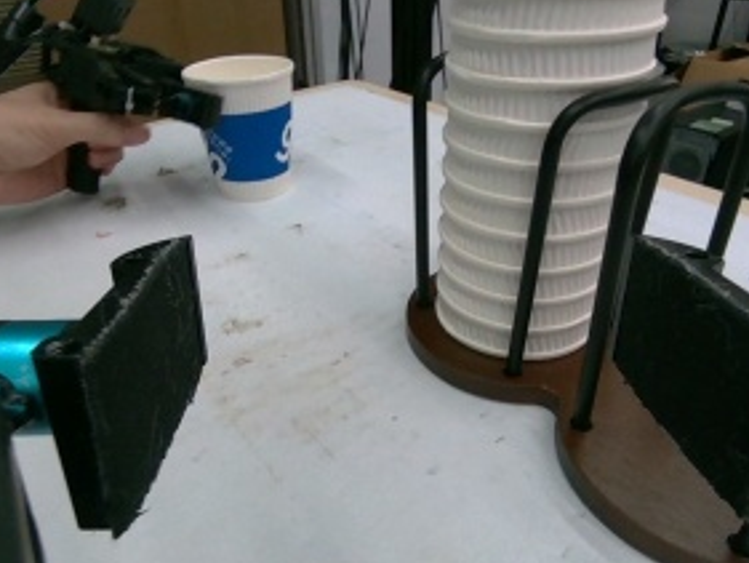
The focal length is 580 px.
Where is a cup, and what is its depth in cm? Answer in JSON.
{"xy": [262, 97], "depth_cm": 39.6}
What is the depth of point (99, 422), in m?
0.075
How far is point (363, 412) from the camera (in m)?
0.252
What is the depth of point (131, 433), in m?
0.083
